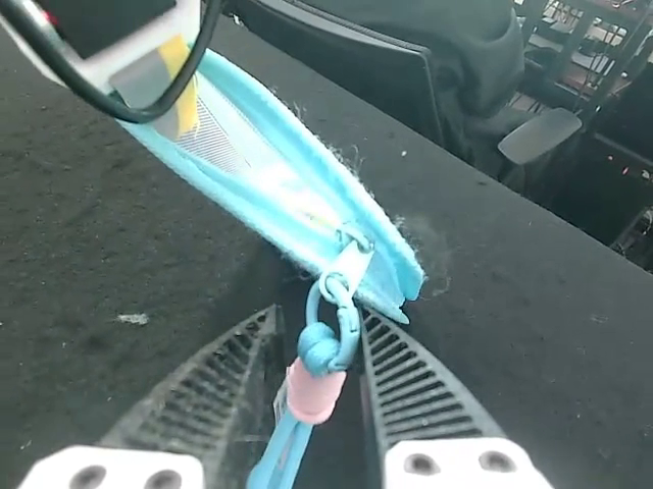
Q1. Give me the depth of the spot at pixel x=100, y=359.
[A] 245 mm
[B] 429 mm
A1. A

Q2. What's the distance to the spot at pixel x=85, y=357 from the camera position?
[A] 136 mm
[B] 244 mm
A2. B

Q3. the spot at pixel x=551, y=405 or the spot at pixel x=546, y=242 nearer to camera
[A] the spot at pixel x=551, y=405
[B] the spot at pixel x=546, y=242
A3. A

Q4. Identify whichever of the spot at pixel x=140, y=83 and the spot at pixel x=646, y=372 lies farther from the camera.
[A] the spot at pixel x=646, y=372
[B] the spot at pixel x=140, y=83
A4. A

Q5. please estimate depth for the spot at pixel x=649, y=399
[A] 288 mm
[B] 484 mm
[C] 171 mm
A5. A

